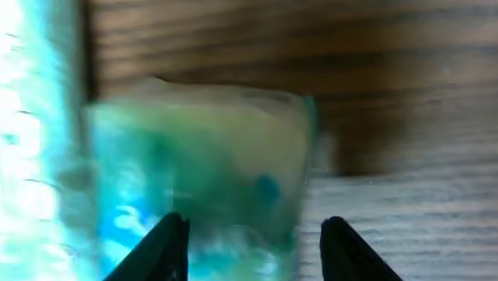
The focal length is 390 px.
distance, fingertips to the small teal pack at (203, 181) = 0.020 m
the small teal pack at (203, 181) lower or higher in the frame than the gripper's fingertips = higher
